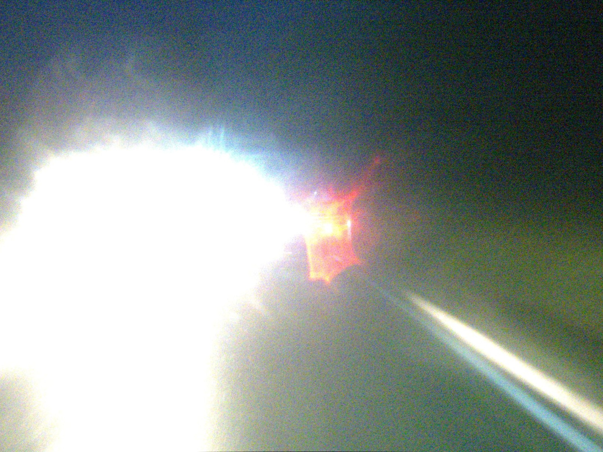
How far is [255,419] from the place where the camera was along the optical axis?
9.25 m

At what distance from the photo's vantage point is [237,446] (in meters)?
8.17

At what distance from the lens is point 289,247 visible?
26.9 meters

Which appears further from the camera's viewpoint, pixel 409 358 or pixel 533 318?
pixel 533 318

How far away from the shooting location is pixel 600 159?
2822 cm

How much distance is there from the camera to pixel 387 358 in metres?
12.5

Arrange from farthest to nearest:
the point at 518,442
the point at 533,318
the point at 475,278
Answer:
the point at 475,278 > the point at 533,318 > the point at 518,442

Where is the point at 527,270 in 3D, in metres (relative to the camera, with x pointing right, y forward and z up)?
(3.67, 20.98, -0.72)

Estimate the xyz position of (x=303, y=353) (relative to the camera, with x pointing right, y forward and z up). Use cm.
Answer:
(2, 1354, -133)

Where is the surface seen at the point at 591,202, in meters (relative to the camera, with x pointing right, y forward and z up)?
(5.73, 25.46, 0.46)

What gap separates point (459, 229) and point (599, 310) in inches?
704

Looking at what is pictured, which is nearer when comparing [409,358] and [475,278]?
[409,358]

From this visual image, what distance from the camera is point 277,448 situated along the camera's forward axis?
8.18m

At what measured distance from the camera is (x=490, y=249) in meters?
25.3

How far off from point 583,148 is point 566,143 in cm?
50

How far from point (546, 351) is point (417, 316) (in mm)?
5998

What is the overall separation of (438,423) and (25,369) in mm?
4456

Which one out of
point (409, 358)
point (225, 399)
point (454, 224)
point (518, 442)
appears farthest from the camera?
point (454, 224)

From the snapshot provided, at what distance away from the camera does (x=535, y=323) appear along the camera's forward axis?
580 inches

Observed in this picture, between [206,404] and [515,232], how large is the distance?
16.9m

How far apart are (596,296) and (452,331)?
188 centimetres

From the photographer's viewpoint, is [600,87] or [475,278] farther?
[600,87]

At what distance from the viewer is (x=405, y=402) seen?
1009 cm
